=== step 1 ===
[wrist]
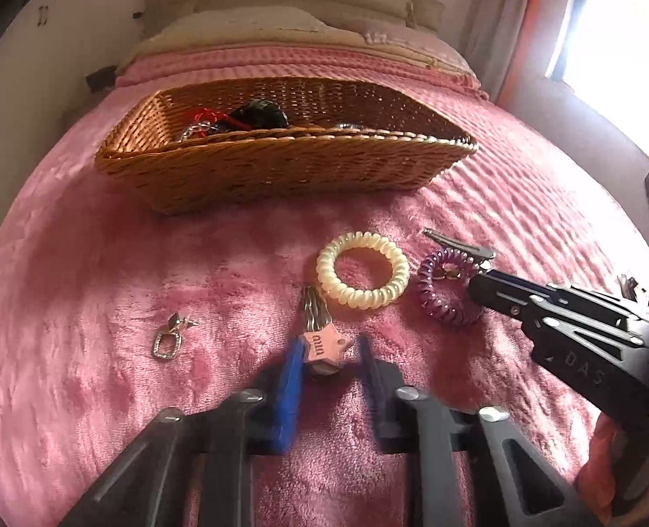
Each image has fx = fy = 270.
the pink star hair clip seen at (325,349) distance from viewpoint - 0.117 m.
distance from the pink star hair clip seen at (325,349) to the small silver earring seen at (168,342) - 0.077 m.
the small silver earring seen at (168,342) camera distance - 0.114 m.
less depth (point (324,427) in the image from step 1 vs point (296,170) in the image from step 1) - Point (324,427) in the image from step 1.
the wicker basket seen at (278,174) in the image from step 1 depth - 0.162 m.
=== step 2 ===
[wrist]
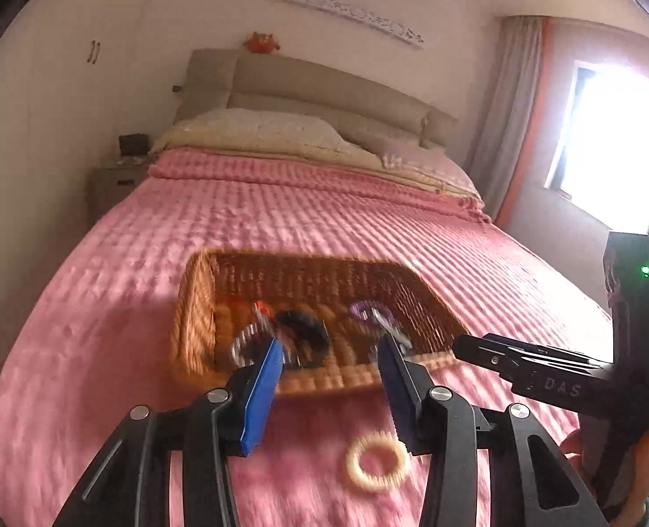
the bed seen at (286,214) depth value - 0.620 m.
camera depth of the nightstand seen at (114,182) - 1.156 m.
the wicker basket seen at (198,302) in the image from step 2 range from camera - 0.234 m.
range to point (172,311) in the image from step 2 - 0.274 m.
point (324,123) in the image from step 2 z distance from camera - 1.206 m.
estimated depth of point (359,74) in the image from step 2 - 1.531 m.
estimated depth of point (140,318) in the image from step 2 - 0.249 m.
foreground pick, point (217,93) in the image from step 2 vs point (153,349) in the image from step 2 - Point (153,349) in the image from step 2.
